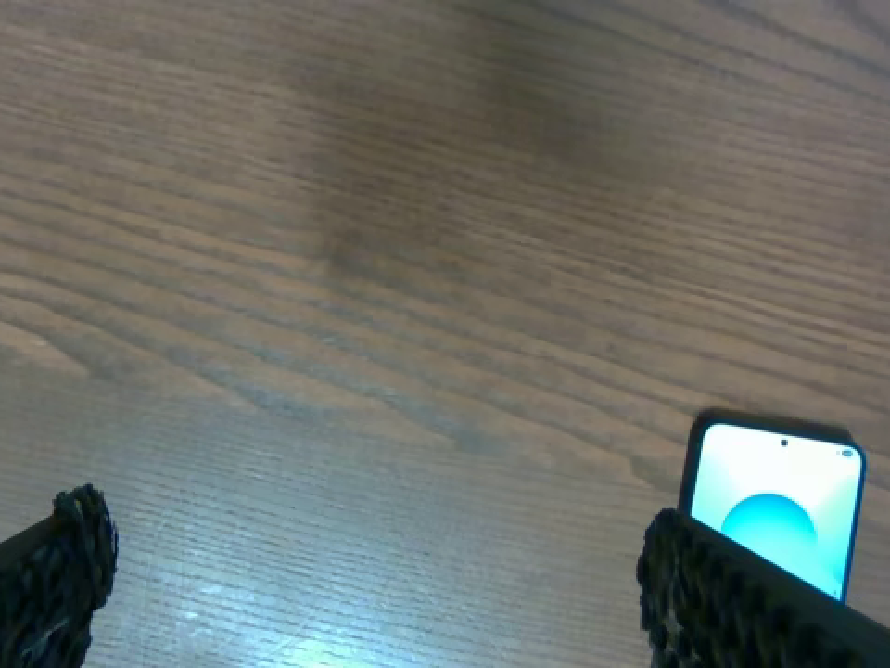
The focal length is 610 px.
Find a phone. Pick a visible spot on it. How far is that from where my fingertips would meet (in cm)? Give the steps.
Where the fingertips would meet: pixel (371, 548), depth ~ 9.5 cm
Phone: pixel (774, 475), depth ~ 26.3 cm
Forward = object depth - fingertip depth = 26.3 - 9.5 = 16.8 cm
Right of the fingertips ~ 17.6 cm
Down from the fingertips ~ 2.8 cm
Distance = sqrt(forward**2 + right**2 + down**2) = sqrt(16.8**2 + 17.6**2 + 2.8**2) = 24.5 cm
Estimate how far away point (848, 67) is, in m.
0.278
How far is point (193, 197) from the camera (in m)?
0.266
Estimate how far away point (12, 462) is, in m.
0.260
